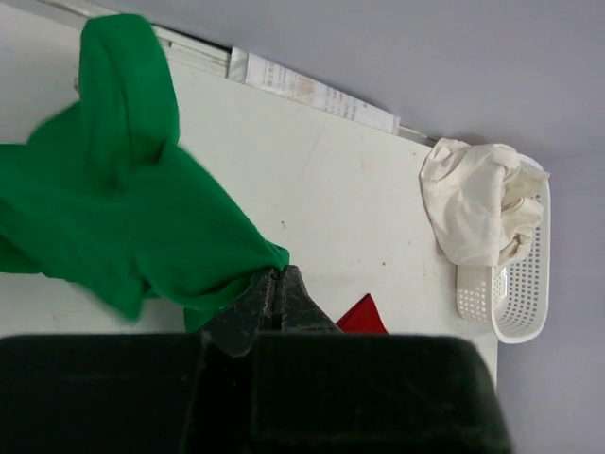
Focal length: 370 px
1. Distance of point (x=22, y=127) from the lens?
13.1 in.
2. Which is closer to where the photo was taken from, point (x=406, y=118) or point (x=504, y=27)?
Point (x=504, y=27).
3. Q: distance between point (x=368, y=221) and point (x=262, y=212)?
7.6 in.
